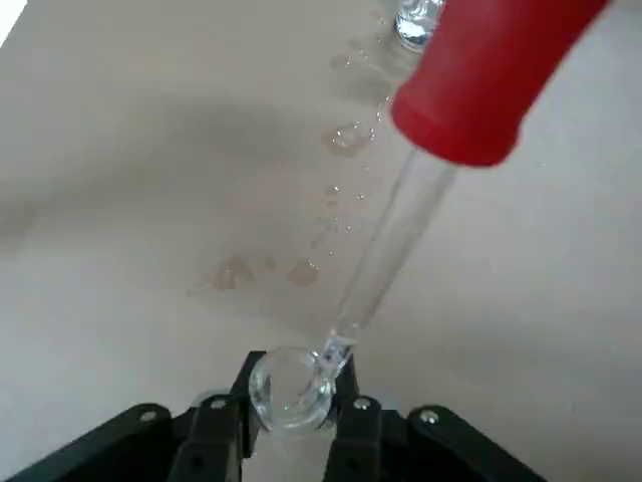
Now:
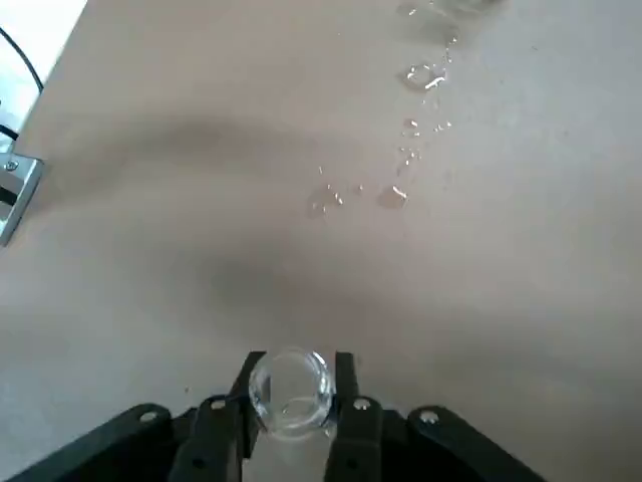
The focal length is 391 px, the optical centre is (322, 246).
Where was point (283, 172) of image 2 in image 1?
[194, 241]
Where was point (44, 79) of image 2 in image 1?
out of view
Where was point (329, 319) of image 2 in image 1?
hidden
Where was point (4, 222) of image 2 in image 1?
out of view
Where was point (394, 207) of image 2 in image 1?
[305, 286]
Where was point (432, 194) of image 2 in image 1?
[346, 273]
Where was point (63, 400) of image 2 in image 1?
out of view
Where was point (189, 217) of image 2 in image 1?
[93, 287]
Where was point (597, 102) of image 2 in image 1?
[527, 178]
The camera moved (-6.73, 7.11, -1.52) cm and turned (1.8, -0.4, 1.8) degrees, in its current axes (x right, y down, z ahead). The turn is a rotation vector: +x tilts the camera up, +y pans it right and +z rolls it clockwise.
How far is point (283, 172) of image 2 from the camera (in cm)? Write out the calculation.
Same point in image 1: (194, 241)
Lens distortion: small
Without the rotation = (194, 241) rotated by (-1.8, 0.4, -1.8) degrees = (197, 257)
Shift in x = 197 − 283 = -86 px
Pixels from centre = 197 − 322 = -125 px
Depth = (focal length × move right − pixels from centre × move ahead) ÷ shift = (391 × (-6.73) − (-125) × (-1.52)) ÷ (-86) = (-2631.43 − 190) ÷ (-86) = -2821.43 ÷ (-86) = 32.8 cm
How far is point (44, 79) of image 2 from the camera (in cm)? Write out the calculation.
Same point in image 1: out of view, so can't triangulate
Depth ≈ 37.8 cm
